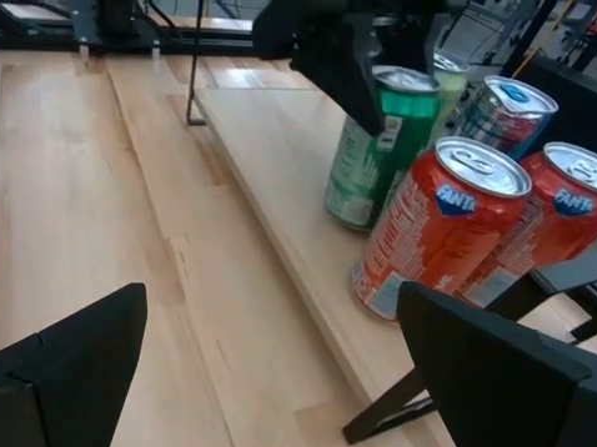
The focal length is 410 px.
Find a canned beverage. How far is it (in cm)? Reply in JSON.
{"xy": [510, 111], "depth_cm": 28.3}
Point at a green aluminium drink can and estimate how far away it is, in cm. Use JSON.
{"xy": [374, 160], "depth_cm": 30.3}
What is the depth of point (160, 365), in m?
0.284
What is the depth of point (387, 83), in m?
0.282
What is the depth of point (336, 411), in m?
0.283
